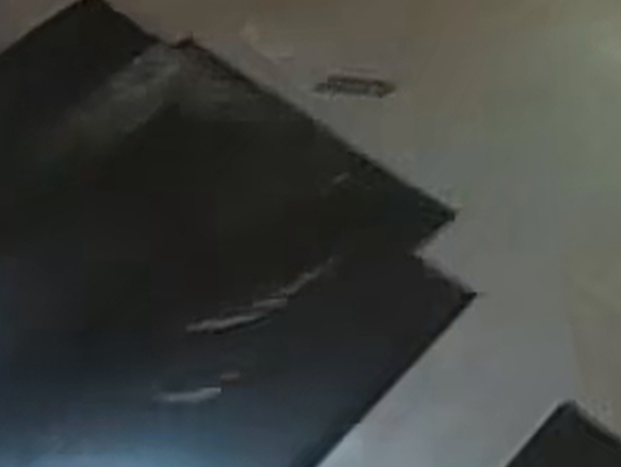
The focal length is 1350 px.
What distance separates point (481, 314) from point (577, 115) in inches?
6.71

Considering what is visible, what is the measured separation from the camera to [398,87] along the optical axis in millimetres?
841

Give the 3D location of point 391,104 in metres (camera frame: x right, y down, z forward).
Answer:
(0.048, -0.078, 0.826)

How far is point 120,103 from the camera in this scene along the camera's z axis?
78.7 centimetres

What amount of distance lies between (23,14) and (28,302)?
0.217 meters

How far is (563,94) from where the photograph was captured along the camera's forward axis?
81.9 centimetres

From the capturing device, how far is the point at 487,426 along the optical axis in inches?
25.14

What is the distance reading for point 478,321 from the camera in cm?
69.0

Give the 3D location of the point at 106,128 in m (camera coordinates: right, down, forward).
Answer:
(-0.118, -0.061, 0.776)

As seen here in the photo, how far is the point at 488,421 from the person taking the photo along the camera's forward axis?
642mm

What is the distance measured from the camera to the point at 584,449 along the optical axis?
62.8cm

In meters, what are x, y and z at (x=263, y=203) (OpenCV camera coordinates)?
(-0.027, -0.017, 0.771)

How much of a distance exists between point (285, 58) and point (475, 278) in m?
0.206

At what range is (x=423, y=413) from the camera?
64.7 centimetres

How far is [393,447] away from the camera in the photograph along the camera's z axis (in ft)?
2.074

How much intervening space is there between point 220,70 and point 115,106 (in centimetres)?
6.8
